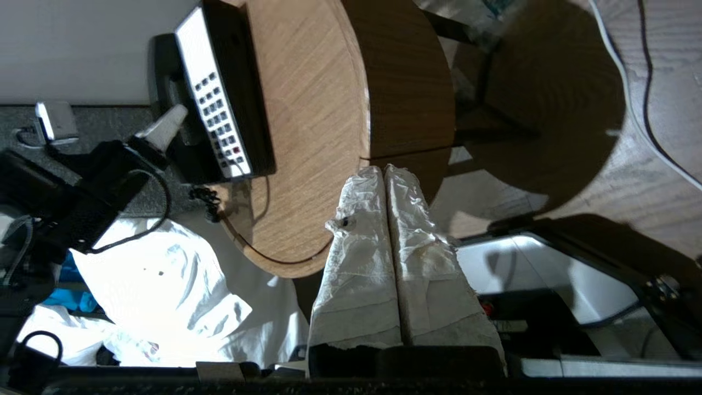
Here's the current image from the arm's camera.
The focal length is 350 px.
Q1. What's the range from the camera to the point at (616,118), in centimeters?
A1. 66.8 cm

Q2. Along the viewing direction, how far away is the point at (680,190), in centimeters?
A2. 62.4 cm

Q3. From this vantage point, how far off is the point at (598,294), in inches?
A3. 21.1 in

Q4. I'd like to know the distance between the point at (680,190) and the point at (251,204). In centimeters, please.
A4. 74.4 cm

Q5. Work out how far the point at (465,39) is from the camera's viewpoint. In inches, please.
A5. 25.8 in

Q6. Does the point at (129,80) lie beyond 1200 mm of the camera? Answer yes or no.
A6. No

